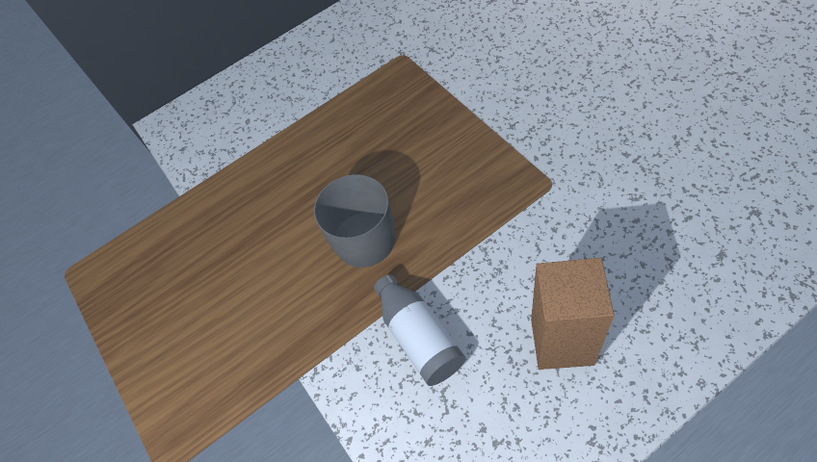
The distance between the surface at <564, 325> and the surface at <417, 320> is 0.188 meters.
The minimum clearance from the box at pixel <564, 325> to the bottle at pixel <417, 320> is 0.086 meters.
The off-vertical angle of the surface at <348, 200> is 4 degrees.
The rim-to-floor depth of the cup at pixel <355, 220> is 0.086 meters.
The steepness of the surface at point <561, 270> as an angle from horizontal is 0 degrees.
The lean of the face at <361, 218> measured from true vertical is 89 degrees.
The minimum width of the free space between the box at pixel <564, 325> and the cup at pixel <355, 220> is 0.209 meters.
